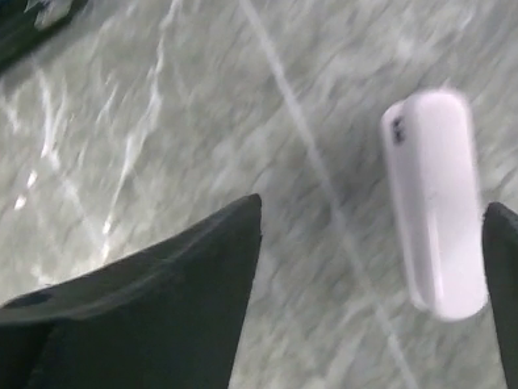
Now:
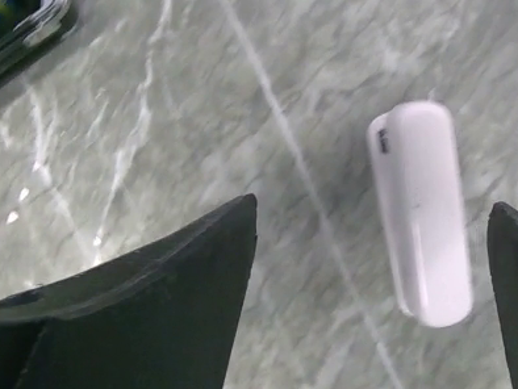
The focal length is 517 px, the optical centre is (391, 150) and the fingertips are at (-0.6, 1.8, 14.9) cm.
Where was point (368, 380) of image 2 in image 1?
[379, 373]
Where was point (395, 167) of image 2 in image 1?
[409, 157]
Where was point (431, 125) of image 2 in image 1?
[447, 115]
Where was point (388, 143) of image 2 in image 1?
[402, 133]
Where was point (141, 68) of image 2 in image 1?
[152, 53]
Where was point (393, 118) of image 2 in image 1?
[408, 108]
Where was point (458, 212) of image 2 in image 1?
[474, 203]
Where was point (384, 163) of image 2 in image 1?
[398, 153]
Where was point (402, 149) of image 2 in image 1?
[417, 139]
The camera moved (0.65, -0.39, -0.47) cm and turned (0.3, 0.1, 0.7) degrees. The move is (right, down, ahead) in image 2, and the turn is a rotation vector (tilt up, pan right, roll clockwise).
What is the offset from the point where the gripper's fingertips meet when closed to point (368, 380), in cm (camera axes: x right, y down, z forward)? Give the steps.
Same point in image 1: (379, 373)
Lens distortion: small
Without the rotation = (379, 373) rotated by (-0.3, -0.1, -0.7) degrees = (381, 376)
Parallax in x = 381 − 368 = 13 px
Pixels from centre = 381 − 391 = -10 px
Depth = (focal length × move right − pixels from centre × move ahead) / parallax = (517 × 0.65 − (-10) × (-0.47)) / 13 = (336.05 − 4.7) / 13 = 331.35 / 13 = 25.5 cm
Right of the camera = (x − centre x) × depth / focal length = (368 − 391) × 25.5 / 517 = -1.1 cm
Down from the camera = (y − centre y) × depth / focal length = (380 − 150) × 25.5 / 517 = 11.3 cm
From the fingertips = (right, down, depth) − fingertips = (-1.1, 11.3, 25.5) − (-0.6, 1.8, 14.9) = (-0.5, 9.5, 10.6) cm
Between the fingers? no
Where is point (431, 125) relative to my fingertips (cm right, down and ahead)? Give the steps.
Same point in image 1: (447, 115)
Lens distortion: small
Without the rotation = (447, 115) rotated by (-0.3, -0.1, -0.7) degrees = (446, 117)
Parallax in x = 446 − 431 = 15 px
Pixels from centre = 446 − 391 = 55 px
Depth = (focal length × move right − pixels from centre × move ahead) / parallax = (517 × 0.65 − 55 × (-0.47)) / 15 = (336.05 − (-25.85)) / 15 = 361.9 / 15 = 24.1 cm
Right of the camera = (x − centre x) × depth / focal length = (431 − 391) × 24.1 / 517 = 1.9 cm
Down from the camera = (y − centre y) × depth / focal length = (125 − 150) × 24.1 / 517 = -1.2 cm
From the fingertips = (right, down, depth) − fingertips = (1.9, -1.2, 24.1) − (-0.6, 1.8, 14.9) = (2.5, -3.0, 9.2) cm
Between the fingers? no
